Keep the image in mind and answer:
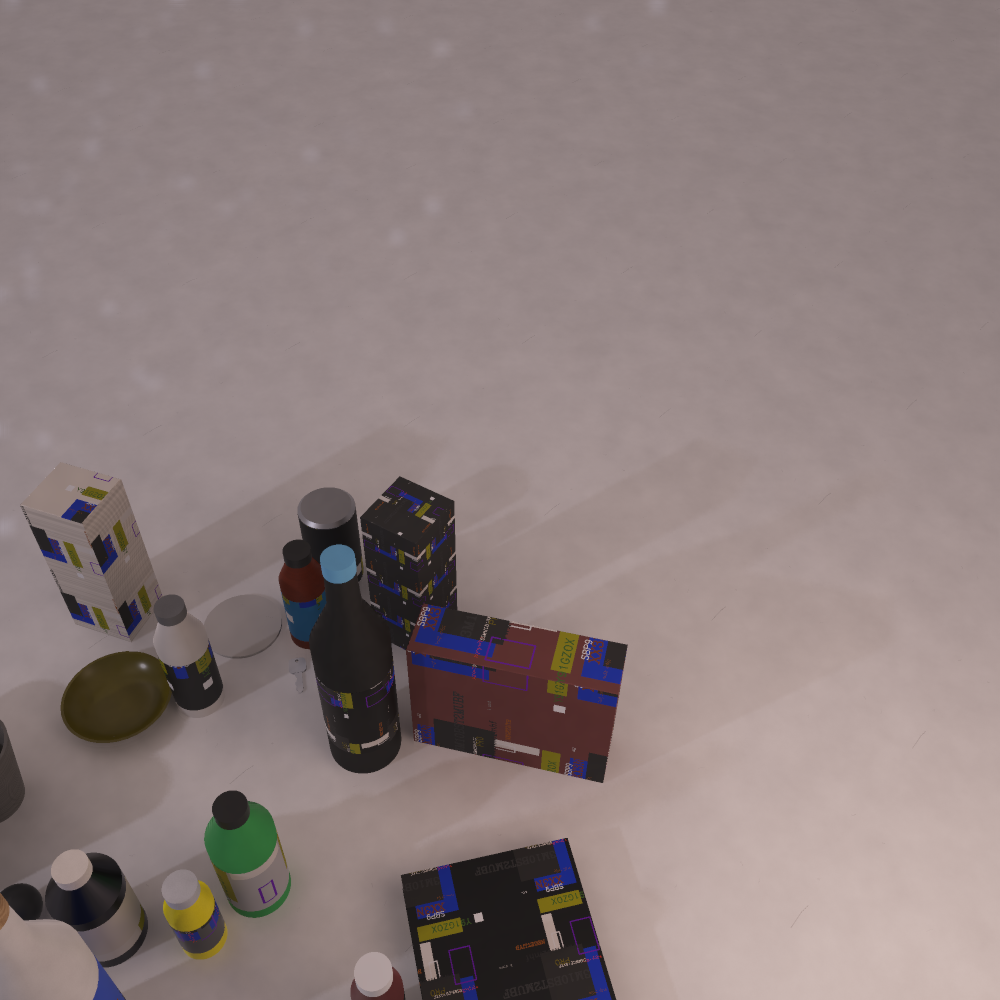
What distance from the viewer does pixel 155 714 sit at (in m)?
1.111

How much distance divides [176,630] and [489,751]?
34.3 cm

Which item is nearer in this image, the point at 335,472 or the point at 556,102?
the point at 335,472

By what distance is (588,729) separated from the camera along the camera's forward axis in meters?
1.008

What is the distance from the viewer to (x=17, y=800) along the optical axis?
1.039m

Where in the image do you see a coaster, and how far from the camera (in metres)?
[243, 626], 1.203 metres

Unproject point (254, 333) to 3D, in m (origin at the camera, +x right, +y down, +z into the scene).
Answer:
(-0.380, -0.258, 1.598)

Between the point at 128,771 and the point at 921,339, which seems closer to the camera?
the point at 128,771

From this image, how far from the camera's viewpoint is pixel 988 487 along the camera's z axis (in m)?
1.384

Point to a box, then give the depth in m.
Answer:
[514, 691], 0.992 m

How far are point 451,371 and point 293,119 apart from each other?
0.871 metres

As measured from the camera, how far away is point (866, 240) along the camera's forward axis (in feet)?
5.919

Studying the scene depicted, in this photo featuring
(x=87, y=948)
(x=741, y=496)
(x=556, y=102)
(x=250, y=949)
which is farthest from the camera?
(x=556, y=102)

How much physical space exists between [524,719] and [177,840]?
0.365 metres

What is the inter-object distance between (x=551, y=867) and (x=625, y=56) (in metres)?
1.915

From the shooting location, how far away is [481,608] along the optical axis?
1.231 metres

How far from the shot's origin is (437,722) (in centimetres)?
106.7

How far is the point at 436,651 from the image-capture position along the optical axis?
98.5 centimetres

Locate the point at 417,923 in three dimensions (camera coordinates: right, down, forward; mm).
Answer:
(-75, 385, 940)
